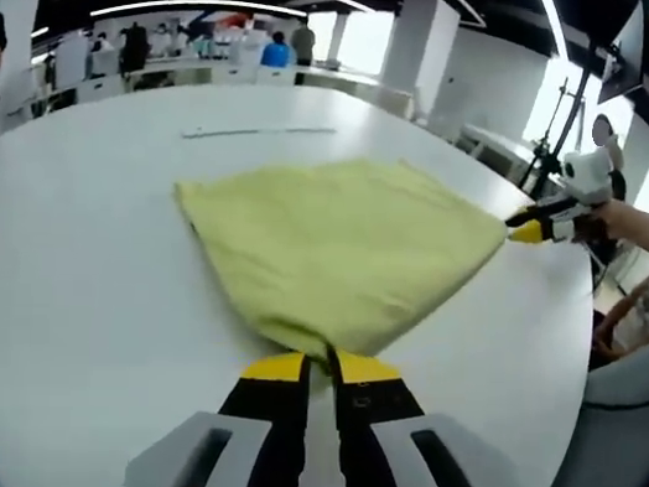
**Judging by depth only, is the yellow-green garment seen at (337, 248) nearer to the viewer than the tabletop seen at (258, 131)?**
Yes.

**Depth comparison between point (368, 154) and point (256, 319): which is farther?**
Point (368, 154).

**distance camera point (232, 94)**
~621mm.

